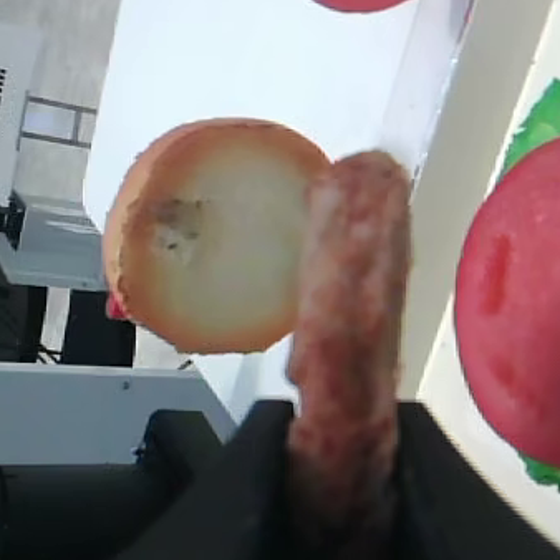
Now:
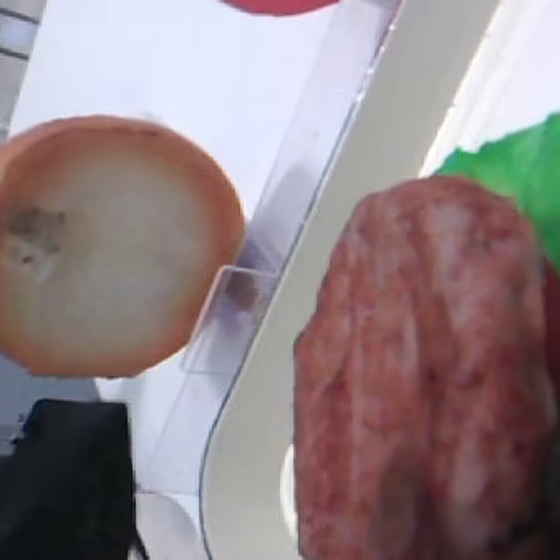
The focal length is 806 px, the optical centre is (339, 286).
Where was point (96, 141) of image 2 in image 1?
[222, 137]
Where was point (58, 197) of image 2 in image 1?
[195, 188]
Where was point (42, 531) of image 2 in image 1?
on the gripper
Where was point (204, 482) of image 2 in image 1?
hidden
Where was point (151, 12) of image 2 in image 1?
[220, 48]
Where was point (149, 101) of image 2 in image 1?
hidden
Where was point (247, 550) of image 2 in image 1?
hidden
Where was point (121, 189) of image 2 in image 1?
[245, 178]
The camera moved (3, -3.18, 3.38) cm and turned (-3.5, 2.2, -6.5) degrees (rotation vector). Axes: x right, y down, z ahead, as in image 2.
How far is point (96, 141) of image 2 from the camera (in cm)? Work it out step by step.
Match in image 1: (222, 137)
Lens distortion: small
Without the rotation = (222, 137) rotated by (3.5, -2.2, 6.5) degrees = (209, 70)
Parallax in x = 209 - 96 = 113 px
Pixels from centre = 209 - 339 = -130 px
Depth = (focal length · move right - pixels from centre · move ahead) / parallax = (806 · 3 - (-130) · 3.38) / 113 = (2418 - (-439.4)) / 113 = 2857.4 / 113 = 25.3 cm
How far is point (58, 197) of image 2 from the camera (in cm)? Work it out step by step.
Match in image 1: (195, 188)
Lens distortion: small
Without the rotation = (195, 188) rotated by (3.5, -2.2, 6.5) degrees = (176, 119)
Parallax in x = 176 - 58 = 118 px
Pixels from centre = 176 - 339 = -163 px
Depth = (focal length · move right - pixels from centre · move ahead) / parallax = (806 · 3 - (-163) · 3.38) / 118 = (2418 - (-550.94)) / 118 = 2968.94 / 118 = 25.2 cm
